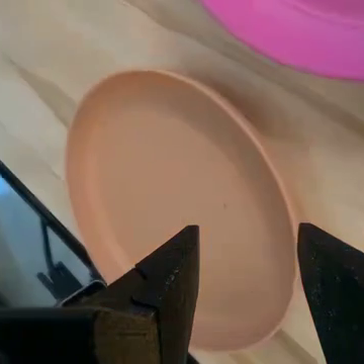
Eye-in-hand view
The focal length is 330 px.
**Question:** Where's the tan plate near (182, 192) relative to the claw, left or right? Answer in JSON.
**Answer:** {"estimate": "left"}

**Question:** Where along the depth axis is the tan plate near (182, 192), counting from the camera (meters)? Answer in JSON.
**Answer:** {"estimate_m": 0.215}

